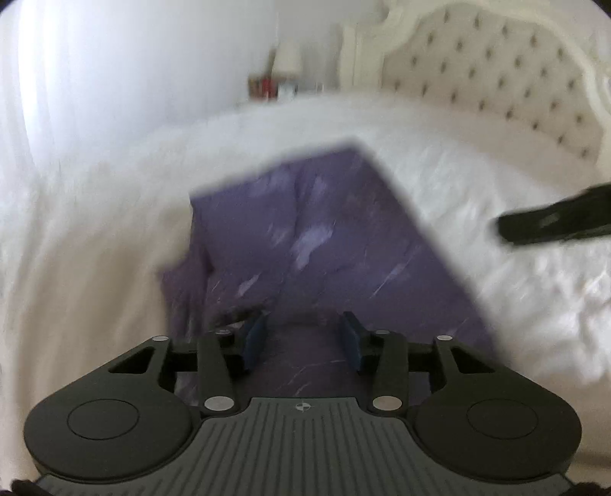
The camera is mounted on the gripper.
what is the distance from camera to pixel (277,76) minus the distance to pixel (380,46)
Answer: ~27.0 cm
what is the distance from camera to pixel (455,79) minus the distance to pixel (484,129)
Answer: ~17.1 cm
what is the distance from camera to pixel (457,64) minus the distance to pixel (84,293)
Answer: ~74.7 cm
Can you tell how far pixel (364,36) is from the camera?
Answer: ~116.6 cm
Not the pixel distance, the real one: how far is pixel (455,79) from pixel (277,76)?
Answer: ~100.8 cm
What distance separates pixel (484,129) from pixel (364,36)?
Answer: ~84.7 cm
